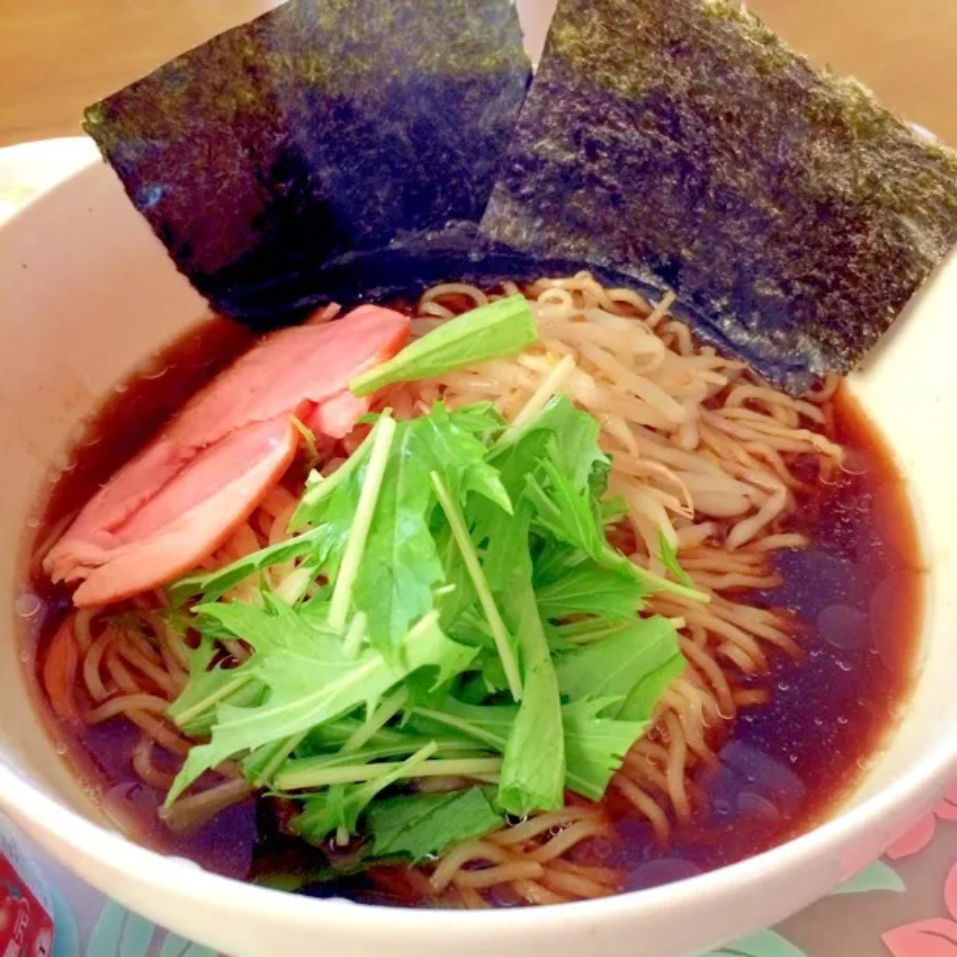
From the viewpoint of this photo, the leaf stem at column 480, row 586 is 0.265 m away.
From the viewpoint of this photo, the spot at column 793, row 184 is 0.348 m away.
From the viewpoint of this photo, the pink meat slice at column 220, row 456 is 0.339 m away.
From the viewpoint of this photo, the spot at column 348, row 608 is 0.265 m away.
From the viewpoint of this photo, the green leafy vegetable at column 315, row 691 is 0.263 m away.
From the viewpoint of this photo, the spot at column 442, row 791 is 0.279 m away.
